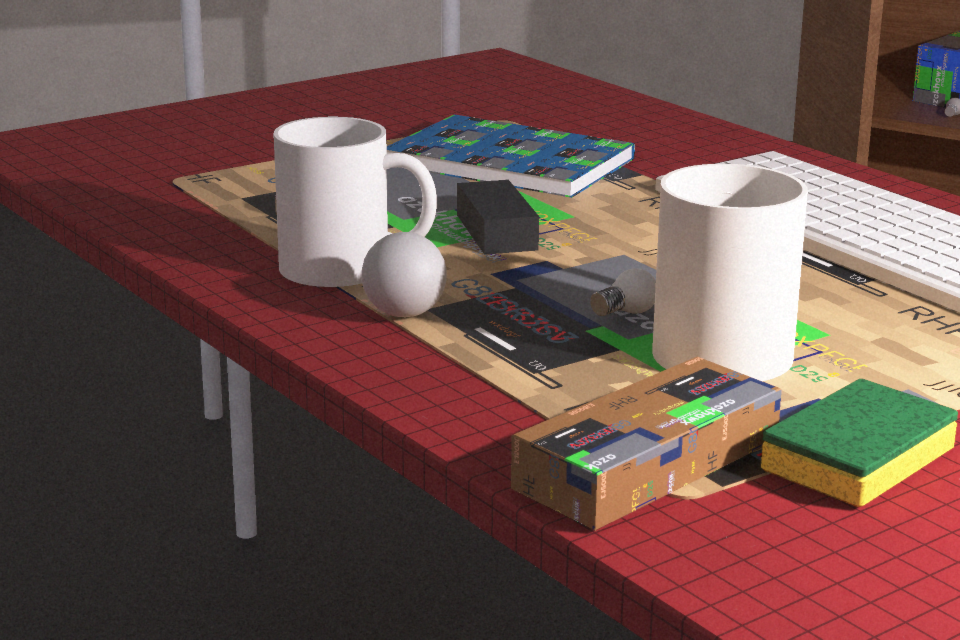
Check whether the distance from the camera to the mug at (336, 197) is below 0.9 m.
no

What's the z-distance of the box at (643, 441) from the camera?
~0.906 m

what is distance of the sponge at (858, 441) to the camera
~0.928 m

